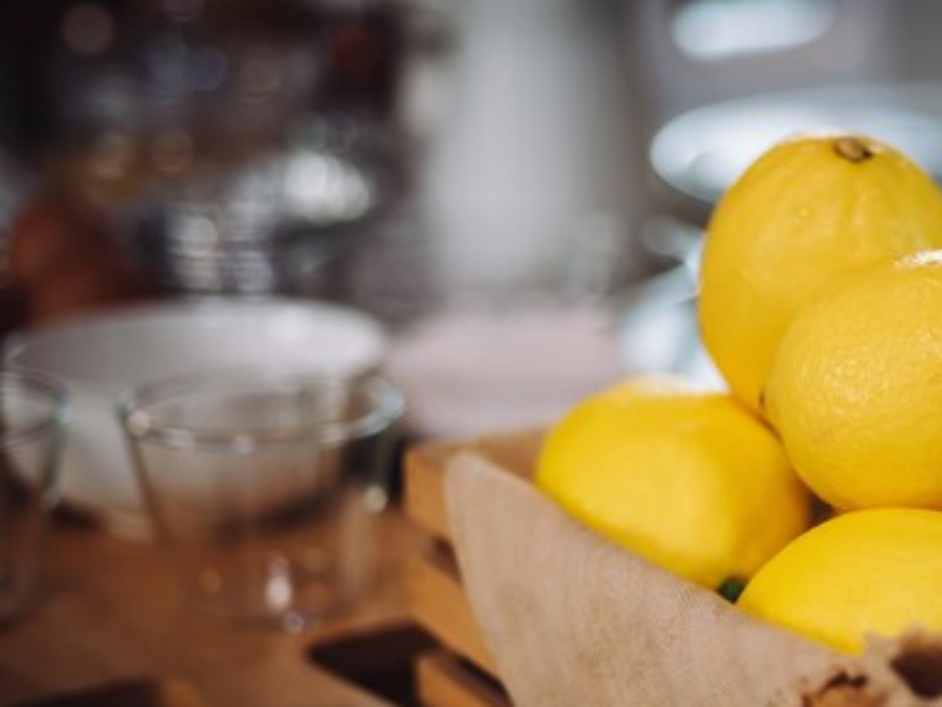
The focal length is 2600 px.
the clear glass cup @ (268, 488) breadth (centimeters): 8.4
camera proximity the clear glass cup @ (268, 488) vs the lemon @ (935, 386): lemon
